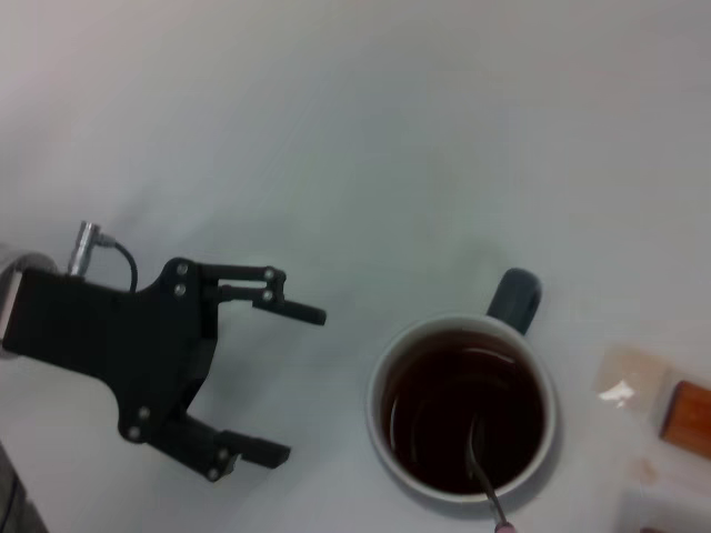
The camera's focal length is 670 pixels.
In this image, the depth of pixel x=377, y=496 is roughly 36 cm.
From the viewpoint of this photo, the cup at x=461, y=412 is 36 cm away.
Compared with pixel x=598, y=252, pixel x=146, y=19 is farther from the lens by 13 cm.
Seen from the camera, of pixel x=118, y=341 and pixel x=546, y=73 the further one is pixel x=546, y=73.
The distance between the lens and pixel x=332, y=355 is 39 cm.
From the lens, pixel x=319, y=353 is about 39 cm away.
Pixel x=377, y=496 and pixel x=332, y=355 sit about 8 cm from each other.
